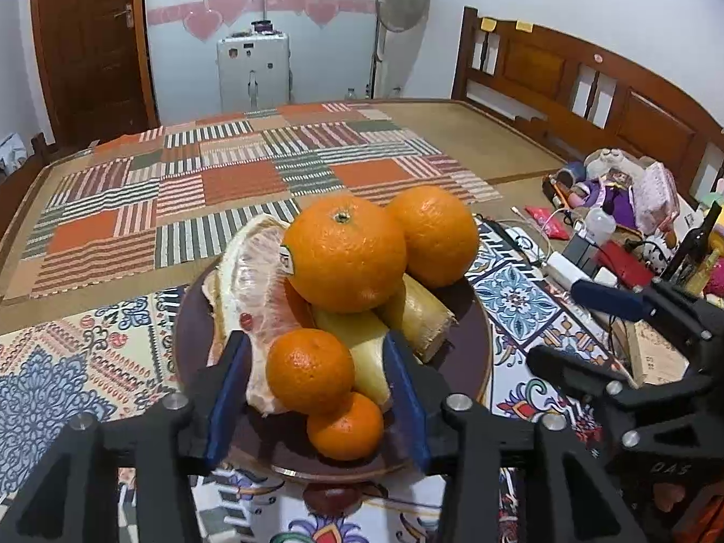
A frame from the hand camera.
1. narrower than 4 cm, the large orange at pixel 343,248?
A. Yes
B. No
B
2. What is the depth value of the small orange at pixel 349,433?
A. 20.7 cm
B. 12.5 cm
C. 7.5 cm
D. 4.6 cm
B
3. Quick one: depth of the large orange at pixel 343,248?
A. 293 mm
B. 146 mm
B
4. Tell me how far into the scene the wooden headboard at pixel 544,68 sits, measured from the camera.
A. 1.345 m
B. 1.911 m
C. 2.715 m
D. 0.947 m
D
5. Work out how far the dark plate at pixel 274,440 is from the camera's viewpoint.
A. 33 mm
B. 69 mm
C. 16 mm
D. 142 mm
D
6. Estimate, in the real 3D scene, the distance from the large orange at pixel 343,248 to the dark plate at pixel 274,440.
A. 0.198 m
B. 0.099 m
B
